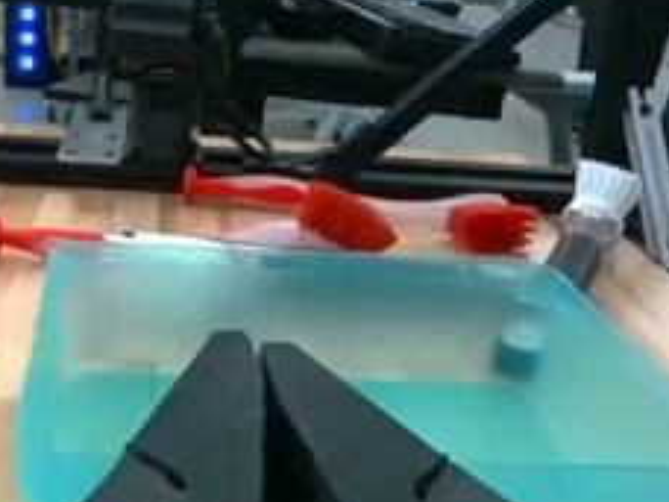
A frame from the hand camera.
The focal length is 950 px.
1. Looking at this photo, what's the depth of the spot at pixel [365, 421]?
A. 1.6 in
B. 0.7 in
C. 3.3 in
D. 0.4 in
C
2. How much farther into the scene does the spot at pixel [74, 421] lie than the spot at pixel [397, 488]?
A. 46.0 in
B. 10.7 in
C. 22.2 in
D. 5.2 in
B
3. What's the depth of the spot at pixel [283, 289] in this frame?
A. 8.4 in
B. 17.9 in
B
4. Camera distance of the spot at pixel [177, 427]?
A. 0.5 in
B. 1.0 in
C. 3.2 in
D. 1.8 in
C
